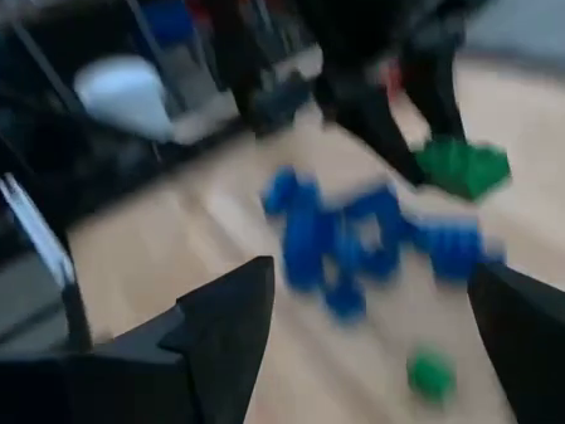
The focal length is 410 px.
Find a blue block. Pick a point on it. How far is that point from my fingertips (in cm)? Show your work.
Where the fingertips would meet: pixel (378, 268), depth: about 10.9 cm
Blue block: pixel (278, 195), depth: about 52.2 cm
Forward = object depth - fingertip depth = 52.2 - 10.9 = 41.3 cm
Right of the fingertips: about -8.7 cm
Down from the fingertips: about -2.3 cm
Straight-line distance = sqrt(forward^2 + right^2 + down^2) = sqrt(41.3^2 + (-8.7)^2 + (-2.3)^2) = 42.3 cm
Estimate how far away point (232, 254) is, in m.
0.489
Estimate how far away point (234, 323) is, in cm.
7.3
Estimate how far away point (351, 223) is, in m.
0.474
